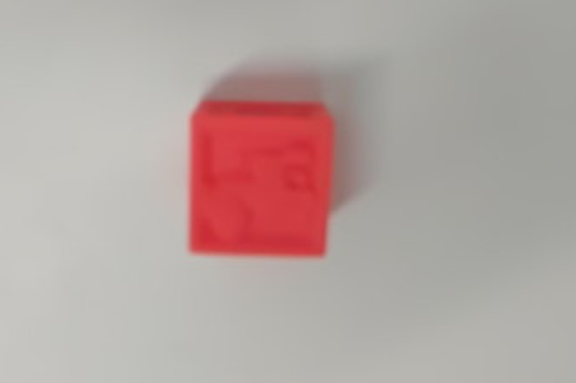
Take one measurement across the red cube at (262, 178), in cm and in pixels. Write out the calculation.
True size ≈ 5.3 cm
Endpoints: (191, 178), (330, 178)
Apparent size = 330 - 191 = 139 px
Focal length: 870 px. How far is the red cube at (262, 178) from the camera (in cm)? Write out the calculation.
Depth = focal length × true size / apparent size = 870 × 5.3 / 139 = 33.2 cm
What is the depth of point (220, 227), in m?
0.337
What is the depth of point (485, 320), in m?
0.399
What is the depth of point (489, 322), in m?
0.399
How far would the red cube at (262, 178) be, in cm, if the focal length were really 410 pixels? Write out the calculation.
Depth = focal length × true size / apparent size = 410 × 5.3 / 139 = 15.6 cm
